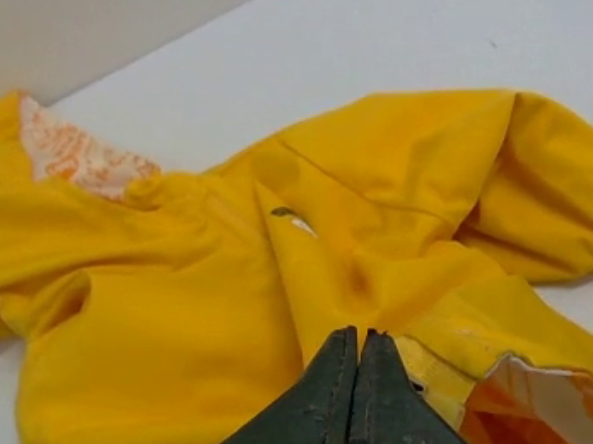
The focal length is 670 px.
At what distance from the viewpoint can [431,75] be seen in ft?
2.005

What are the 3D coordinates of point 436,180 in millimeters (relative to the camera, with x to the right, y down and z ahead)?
(97, -29, 456)

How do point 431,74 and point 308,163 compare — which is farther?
point 431,74

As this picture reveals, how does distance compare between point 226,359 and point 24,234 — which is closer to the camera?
point 226,359

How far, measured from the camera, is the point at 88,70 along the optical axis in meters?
0.684

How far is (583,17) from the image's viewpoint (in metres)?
0.616

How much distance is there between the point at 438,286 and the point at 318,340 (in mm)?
87

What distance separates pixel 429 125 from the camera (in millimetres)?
499

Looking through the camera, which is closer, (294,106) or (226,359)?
(226,359)

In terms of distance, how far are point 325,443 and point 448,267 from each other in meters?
0.370

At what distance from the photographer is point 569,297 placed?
18.15 inches

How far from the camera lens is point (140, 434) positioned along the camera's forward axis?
43.3 cm

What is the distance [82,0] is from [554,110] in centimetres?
42.8

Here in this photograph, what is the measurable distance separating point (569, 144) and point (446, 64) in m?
0.200

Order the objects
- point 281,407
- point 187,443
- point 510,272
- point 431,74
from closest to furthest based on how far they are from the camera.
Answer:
point 281,407, point 187,443, point 510,272, point 431,74

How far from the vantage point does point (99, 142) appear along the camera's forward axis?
63.2cm

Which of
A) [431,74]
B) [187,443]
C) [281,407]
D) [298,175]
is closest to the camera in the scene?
[281,407]

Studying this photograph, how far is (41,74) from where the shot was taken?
663mm

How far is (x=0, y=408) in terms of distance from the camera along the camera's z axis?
0.510 m

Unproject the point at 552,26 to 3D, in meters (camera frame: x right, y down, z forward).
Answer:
(0.243, -0.186, 0.617)

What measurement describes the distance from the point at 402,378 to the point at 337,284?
1.080 feet

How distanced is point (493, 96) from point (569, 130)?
64 millimetres

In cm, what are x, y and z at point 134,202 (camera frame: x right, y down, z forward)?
(-11.9, -1.4, 52.3)
